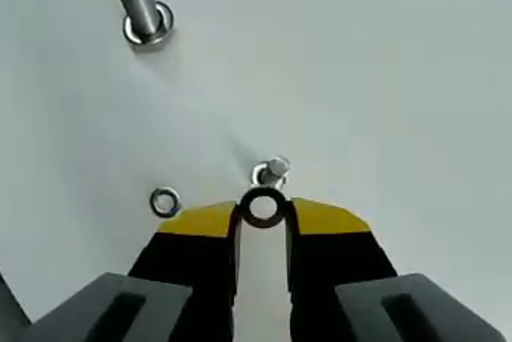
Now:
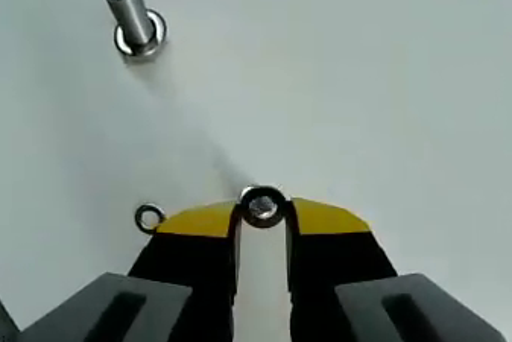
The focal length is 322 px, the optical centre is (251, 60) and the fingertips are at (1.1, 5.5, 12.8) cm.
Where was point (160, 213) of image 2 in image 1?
[175, 196]
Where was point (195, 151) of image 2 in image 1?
[206, 137]
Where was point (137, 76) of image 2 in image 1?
[146, 66]
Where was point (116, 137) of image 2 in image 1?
[127, 126]
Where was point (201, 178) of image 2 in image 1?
[214, 162]
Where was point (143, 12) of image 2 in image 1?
[151, 2]
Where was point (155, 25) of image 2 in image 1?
[162, 15]
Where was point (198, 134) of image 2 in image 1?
[208, 121]
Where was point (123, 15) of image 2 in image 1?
[132, 4]
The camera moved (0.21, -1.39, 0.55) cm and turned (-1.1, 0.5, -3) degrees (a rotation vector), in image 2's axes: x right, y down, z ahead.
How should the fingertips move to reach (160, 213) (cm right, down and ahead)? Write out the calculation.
Same point in image 1: (175, 196)
Lens distortion: too large to triangulate
Depth ≈ 17.0 cm
Right of the camera ≈ -5.4 cm
Down from the camera ≈ 9.0 cm
Offset = (right, down, depth) - fingertips = (-5.4, 9.0, 17.0) - (1.1, 5.5, 12.8) = (-6.5, 3.5, 4.2) cm
Between the fingers? no
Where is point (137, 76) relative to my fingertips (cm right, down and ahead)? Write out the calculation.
Same point in image 1: (146, 66)
Lens distortion: small
Without the rotation = (146, 66) rotated by (1.1, -0.5, 3) degrees = (143, 54)
Shift in y = 54 - 76 = -22 px
Pixels from centre = 54 - 60 = -6 px
Depth = (focal length · move down - pixels from centre · move ahead) / shift = (322 · (-1.39) - (-6) · 0.55) / (-22) = (-447.58 - (-3.3)) / (-22) = -444.28 / (-22) = 20.2 cm
Right of the camera ≈ -7.5 cm
Down from the camera ≈ 1.0 cm
Offset = (right, down, depth) - fingertips = (-7.5, 1.0, 20.2) - (1.1, 5.5, 12.8) = (-8.6, -4.5, 7.4) cm
Between the fingers? no
